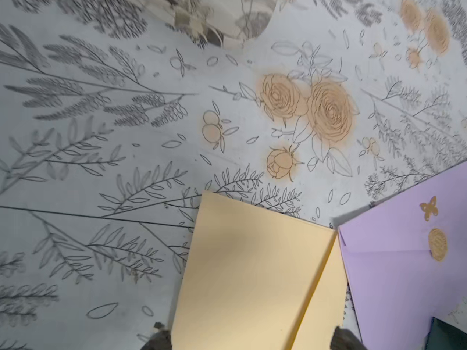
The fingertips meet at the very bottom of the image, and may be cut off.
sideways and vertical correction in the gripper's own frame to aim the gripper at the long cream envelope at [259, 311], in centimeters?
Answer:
right by 0.6 centimeters, down by 2.6 centimeters
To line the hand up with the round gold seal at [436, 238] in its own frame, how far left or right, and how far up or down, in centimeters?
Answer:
right by 16.3 centimeters, down by 3.6 centimeters
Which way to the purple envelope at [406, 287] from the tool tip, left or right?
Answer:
right
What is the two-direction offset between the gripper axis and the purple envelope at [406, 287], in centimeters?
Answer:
right by 12.2 centimeters, down by 5.5 centimeters
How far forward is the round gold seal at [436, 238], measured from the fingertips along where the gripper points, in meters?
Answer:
roughly 0.116 meters
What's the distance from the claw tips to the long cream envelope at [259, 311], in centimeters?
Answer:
roughly 4.3 centimeters
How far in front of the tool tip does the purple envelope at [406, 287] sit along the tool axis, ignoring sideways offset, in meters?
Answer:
roughly 0.081 meters
